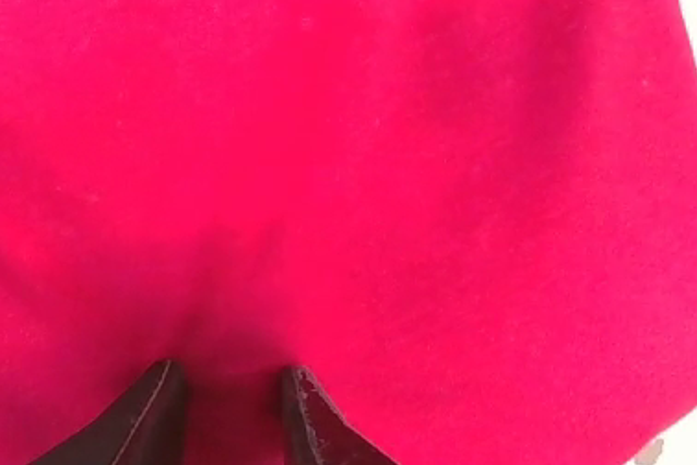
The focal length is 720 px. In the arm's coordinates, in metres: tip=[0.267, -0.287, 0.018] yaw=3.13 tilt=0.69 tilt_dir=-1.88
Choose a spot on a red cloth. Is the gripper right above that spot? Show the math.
Red cloth: at (56, 102)
Spot straight below the gripper: (228, 375)
Offset right in the image ≈ -0.033 m
Offset up in the image ≈ 0.056 m
Image right, in the arm's axes = (cos(yaw), sin(yaw)) = (cos(3.13), sin(3.13)) = (-1.000, 0.012)
Image up, in the arm's axes = (-sin(yaw), cos(yaw)) = (-0.012, -1.000)
Move = offset right × image right + offset up × image up = -0.033 × (-1.000, 0.012) + 0.056 × (-0.012, -1.000) = (0.032, -0.056) m
Goal = tip + move = (0.267, -0.287) + (0.032, -0.056) = (0.299, -0.343) m
Distance to move = √(0.032² + (-0.056)²) = 0.064 m
Lined up (within 0.02 m)? 0.064 ≥ 0.02, so no
